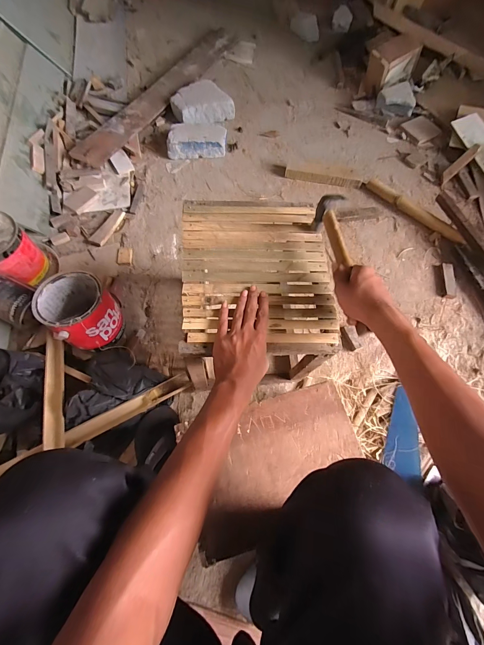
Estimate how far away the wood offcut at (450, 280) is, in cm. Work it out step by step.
Opposite edges: (447, 263), (452, 298)
Real size ≈ 10.7 cm
Size in pixels = √((452 − 447)² + (298 − 263)²) = 35 px
Focal length ≈ 290 px
Depth = focal length × real size ÷ size in pixels = 290 × 10.7 ÷ 35 = 88.7 cm
